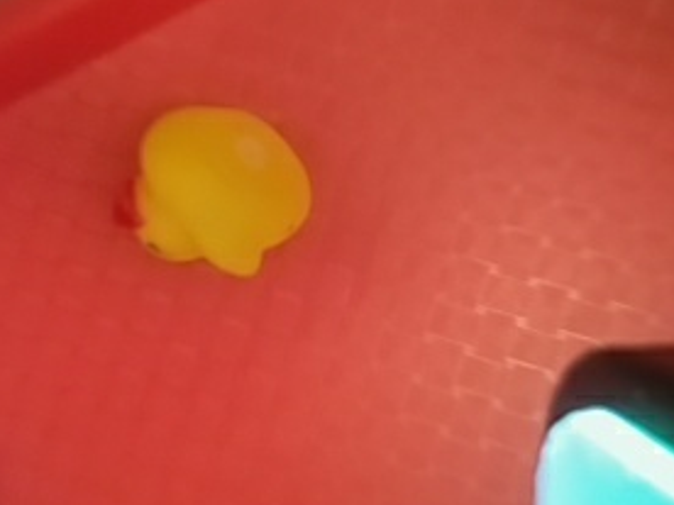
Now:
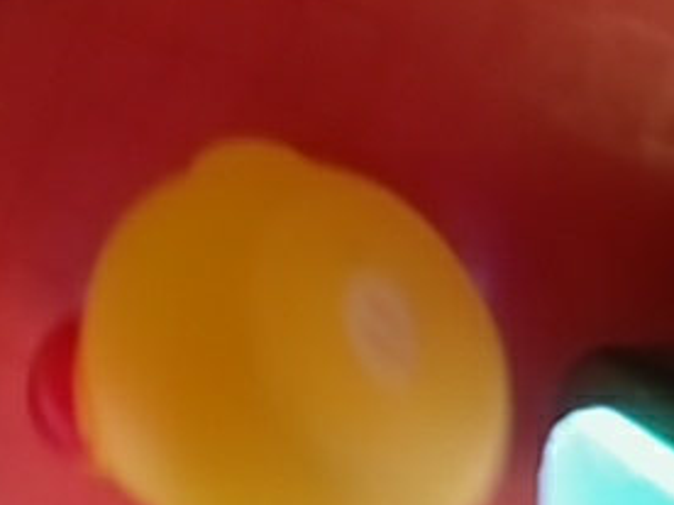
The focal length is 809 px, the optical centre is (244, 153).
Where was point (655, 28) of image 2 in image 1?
[363, 51]
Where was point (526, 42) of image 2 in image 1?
[312, 63]
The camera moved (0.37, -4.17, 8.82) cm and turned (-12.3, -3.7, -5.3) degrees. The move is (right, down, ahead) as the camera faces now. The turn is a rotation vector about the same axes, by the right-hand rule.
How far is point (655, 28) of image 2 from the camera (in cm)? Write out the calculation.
In image 1: (363, 51)
Lens distortion: too large to triangulate
Depth by eye ≈ 6.7 cm
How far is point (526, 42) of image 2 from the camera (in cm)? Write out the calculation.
In image 1: (312, 63)
Lens distortion: small
With the camera's turn undone = (312, 63) rotated by (12.3, 3.7, 5.3) degrees = (387, -112)
Disparity in y = -112 - 42 = -154 px
Pixels from centre = -112 - 153 = -265 px
Depth = (focal length · move down - pixels from centre · move ahead) / disparity = (809 · (-4.17) - (-265) · 8.82) / (-154) = (-3373.53 - (-2337.3)) / (-154) = -1036.23 / (-154) = 6.7 cm
